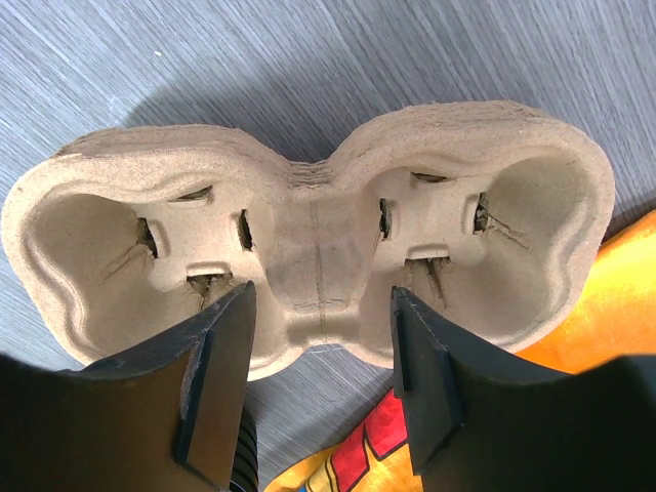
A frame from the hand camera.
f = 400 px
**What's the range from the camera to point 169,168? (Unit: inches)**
4.9 inches

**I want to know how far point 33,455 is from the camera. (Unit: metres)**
0.042 metres

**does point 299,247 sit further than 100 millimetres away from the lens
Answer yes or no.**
yes

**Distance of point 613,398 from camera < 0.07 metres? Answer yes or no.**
yes

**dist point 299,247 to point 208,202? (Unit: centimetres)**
5.4 centimetres

